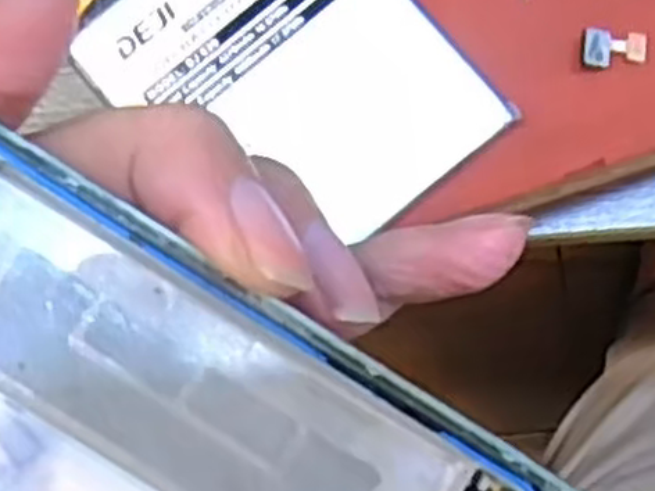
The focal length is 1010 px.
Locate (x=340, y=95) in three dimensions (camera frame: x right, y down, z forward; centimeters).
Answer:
(0.2, -3.0, 20.4)

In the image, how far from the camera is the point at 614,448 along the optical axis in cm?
43.3

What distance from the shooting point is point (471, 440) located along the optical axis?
136mm

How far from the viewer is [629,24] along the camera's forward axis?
20.8cm

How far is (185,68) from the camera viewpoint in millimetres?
204

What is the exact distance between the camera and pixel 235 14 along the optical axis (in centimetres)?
20.5

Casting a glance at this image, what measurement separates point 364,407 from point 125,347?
1.30 inches

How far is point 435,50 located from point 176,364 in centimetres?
9.8

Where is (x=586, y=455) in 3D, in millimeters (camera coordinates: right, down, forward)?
(110, 90, 437)

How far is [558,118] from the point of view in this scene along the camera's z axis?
0.206 metres

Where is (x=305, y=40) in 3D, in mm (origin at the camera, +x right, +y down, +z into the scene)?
(-4, -41, 204)

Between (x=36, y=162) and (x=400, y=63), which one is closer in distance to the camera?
(x=36, y=162)

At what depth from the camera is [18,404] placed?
0.129m

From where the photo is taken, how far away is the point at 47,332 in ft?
0.430

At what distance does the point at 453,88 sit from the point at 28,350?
10.7 centimetres

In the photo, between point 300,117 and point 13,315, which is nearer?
point 13,315

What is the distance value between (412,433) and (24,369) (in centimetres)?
5.2

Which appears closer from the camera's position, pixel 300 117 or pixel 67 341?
pixel 67 341

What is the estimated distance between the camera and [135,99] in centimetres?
20.2

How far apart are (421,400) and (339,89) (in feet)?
0.282

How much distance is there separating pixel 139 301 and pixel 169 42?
0.086 meters
